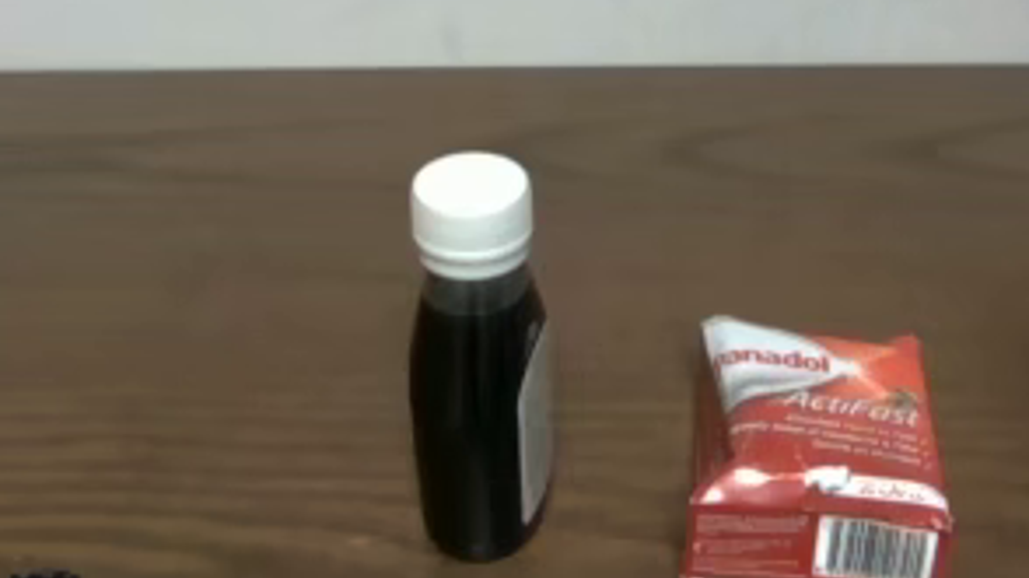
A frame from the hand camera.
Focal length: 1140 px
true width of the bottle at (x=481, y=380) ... 3.6 centimeters.
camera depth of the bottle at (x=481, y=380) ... 29.0 centimeters.
